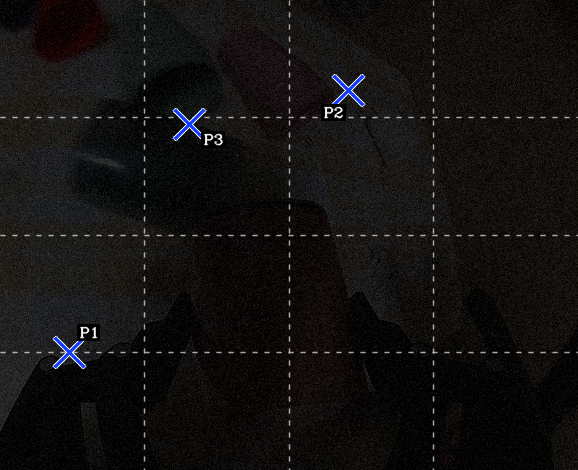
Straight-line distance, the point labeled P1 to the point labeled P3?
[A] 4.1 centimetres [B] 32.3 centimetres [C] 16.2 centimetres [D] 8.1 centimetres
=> C
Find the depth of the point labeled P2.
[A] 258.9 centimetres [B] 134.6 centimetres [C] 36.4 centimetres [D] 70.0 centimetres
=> C
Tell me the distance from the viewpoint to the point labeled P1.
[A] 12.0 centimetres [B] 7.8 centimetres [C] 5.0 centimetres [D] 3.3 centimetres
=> A
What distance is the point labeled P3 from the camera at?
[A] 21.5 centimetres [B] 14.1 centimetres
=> B
